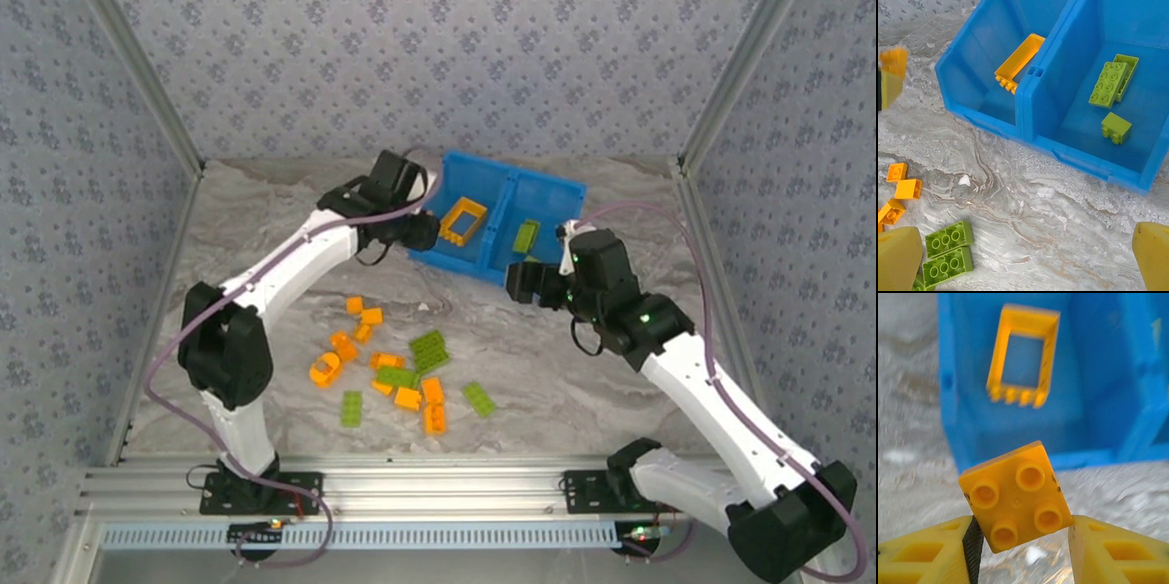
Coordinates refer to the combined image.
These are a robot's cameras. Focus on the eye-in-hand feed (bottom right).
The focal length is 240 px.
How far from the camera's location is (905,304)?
29.1cm

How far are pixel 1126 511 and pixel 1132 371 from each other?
16.3cm

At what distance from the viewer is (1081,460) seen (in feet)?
0.71

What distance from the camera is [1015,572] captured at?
0.25 m

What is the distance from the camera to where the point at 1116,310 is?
196mm

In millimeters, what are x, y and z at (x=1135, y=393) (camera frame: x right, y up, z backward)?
(84, 34, -179)

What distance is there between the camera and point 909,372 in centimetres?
27.6

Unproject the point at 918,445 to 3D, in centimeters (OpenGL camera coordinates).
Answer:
(-11.6, -0.8, -26.1)

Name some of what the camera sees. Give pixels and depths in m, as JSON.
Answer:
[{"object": "orange brick", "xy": [1017, 496], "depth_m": 0.081}]

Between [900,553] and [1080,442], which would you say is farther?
[1080,442]

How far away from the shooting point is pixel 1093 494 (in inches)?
10.57

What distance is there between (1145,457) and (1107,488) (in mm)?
64

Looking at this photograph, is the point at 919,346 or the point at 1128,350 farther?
the point at 919,346

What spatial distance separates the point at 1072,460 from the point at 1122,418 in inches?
2.20

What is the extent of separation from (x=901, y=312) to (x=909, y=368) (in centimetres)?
7.6

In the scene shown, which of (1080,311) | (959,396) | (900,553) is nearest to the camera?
(900,553)

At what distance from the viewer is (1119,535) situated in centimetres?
7.1

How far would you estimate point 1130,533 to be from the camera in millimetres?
72
